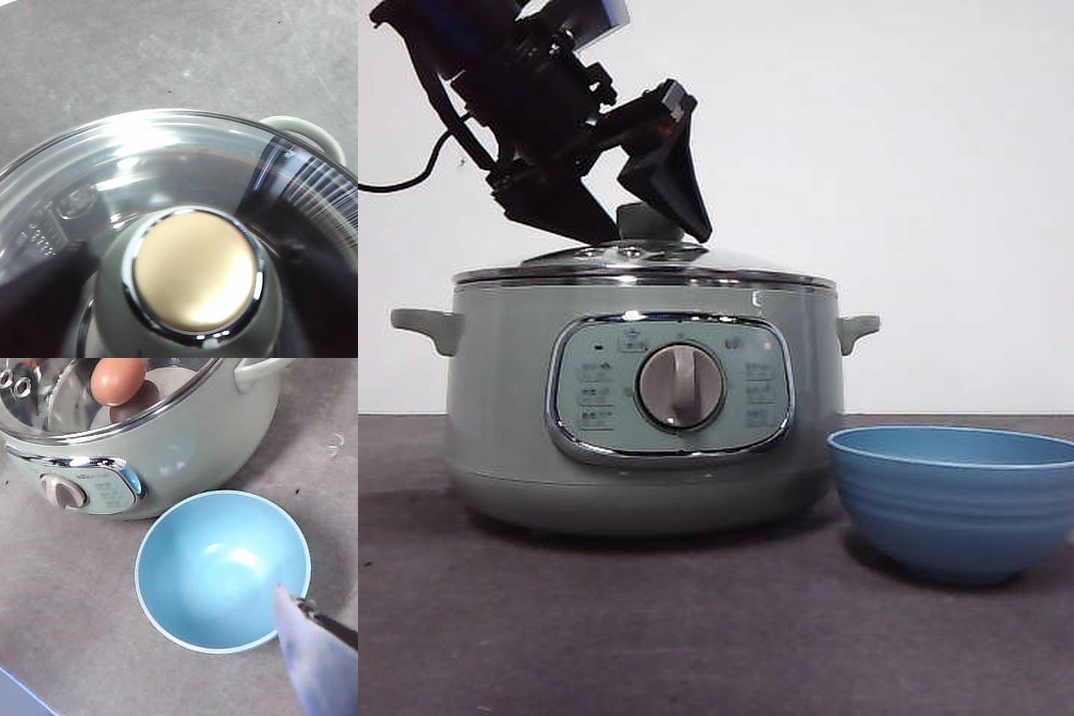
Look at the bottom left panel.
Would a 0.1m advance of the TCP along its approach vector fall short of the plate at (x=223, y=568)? Yes
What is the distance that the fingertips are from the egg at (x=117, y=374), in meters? About 0.318m.
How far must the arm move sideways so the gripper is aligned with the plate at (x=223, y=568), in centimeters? Just about 8.8cm right.
